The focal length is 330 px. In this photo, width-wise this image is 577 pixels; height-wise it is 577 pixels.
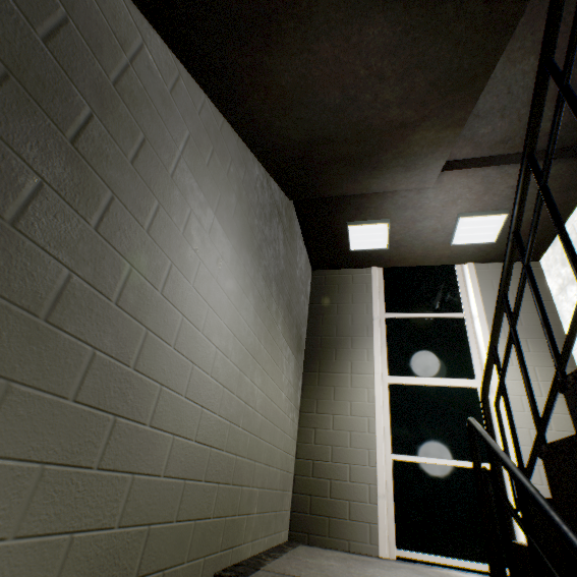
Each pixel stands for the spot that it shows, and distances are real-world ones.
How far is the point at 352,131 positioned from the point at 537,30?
1.93m

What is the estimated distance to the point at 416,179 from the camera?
10.4 feet

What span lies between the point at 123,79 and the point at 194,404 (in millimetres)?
1426

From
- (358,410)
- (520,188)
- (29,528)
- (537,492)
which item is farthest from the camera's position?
(358,410)

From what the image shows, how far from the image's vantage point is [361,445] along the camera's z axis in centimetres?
357

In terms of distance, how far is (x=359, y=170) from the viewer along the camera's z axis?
2.93 metres

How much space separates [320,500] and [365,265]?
301 cm

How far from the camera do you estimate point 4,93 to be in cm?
81

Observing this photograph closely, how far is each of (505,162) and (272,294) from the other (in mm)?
2601

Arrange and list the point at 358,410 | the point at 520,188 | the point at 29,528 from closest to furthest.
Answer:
1. the point at 29,528
2. the point at 520,188
3. the point at 358,410

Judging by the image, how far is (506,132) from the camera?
3.08m

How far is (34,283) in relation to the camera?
0.86 metres

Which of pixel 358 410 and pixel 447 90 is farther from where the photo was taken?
pixel 358 410

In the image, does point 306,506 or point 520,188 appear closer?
point 520,188

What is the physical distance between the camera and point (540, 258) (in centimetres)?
425

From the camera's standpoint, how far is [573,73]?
2.78 meters

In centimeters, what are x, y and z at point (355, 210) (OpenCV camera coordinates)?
(79, -92, 388)

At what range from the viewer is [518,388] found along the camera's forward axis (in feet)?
11.6

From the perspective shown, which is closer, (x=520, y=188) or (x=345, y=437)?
(x=520, y=188)

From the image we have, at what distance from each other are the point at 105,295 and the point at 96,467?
0.56 m

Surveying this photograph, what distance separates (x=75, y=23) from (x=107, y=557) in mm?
1721

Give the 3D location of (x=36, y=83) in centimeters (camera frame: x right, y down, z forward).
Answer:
(-69, -56, 89)

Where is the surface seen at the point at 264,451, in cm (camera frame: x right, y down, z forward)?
(-20, 133, 263)
